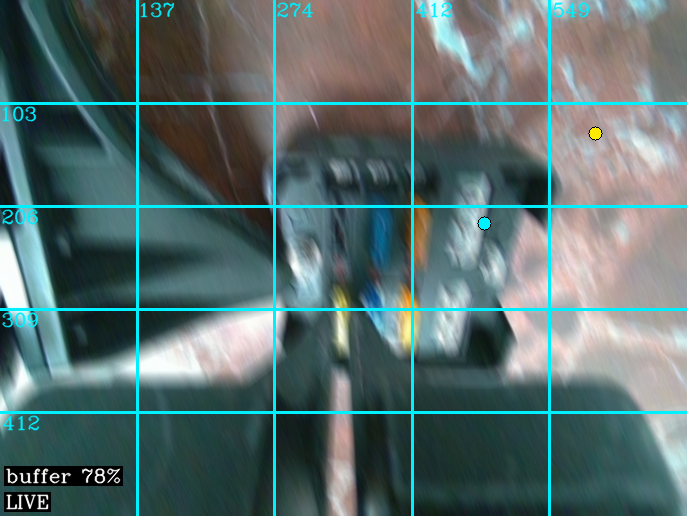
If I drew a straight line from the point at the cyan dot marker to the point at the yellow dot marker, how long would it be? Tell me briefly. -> Approximately 5.5 cm.
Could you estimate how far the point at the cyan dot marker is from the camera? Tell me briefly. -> Approximately 13.7 cm.
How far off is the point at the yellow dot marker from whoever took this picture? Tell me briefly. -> 14.8 cm or so.
